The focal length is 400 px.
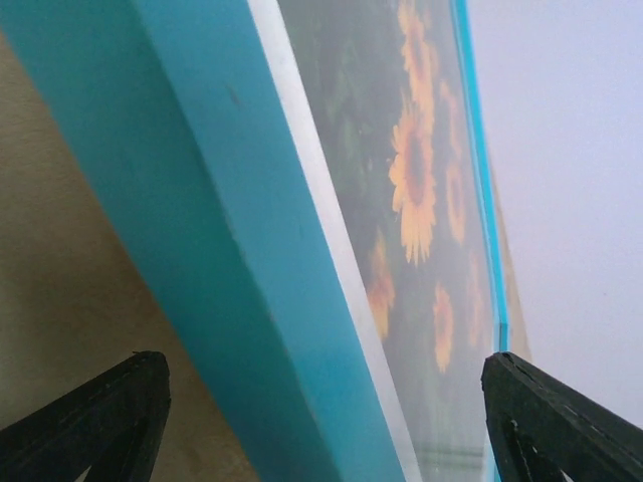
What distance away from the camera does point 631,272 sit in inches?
19.81

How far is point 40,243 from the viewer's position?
0.295 feet

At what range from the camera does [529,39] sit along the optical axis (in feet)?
1.488

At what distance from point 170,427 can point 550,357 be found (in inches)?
25.76

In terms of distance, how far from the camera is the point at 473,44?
483 mm

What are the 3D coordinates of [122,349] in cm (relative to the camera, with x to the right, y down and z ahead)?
(-5.3, 2.9, 10.3)

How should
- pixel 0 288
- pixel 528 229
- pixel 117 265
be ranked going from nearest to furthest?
pixel 0 288, pixel 117 265, pixel 528 229

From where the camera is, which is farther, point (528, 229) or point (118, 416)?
point (528, 229)

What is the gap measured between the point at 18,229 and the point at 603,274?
0.623 meters

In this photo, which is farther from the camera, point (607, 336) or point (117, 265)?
point (607, 336)

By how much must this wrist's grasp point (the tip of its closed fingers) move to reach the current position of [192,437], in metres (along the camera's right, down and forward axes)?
(-0.037, 0.023, 0.015)

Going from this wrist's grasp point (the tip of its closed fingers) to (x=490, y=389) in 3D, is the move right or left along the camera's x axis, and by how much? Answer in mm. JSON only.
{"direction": "right", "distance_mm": 39}

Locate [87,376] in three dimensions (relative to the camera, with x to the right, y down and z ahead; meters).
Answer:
(-0.057, 0.033, 0.095)

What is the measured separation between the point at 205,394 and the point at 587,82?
1.709ft

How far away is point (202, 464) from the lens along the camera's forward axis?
112 mm

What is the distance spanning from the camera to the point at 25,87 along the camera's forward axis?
3.53 inches

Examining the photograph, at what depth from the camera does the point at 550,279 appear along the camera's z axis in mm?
558

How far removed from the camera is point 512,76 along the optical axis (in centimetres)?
47.7

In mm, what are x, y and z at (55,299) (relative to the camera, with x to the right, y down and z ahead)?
(-62, 14, 91)

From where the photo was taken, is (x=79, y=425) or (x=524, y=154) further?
(x=524, y=154)

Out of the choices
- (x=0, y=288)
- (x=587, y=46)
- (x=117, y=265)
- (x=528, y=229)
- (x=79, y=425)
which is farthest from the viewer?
(x=528, y=229)

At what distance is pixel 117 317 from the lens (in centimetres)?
10.3

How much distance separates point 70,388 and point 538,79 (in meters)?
0.540

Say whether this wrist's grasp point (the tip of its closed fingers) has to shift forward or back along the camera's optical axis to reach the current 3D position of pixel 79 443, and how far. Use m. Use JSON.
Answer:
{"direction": "back", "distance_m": 0.034}

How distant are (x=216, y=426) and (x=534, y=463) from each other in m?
0.085

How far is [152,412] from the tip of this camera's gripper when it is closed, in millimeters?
40

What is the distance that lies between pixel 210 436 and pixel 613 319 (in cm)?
61.0
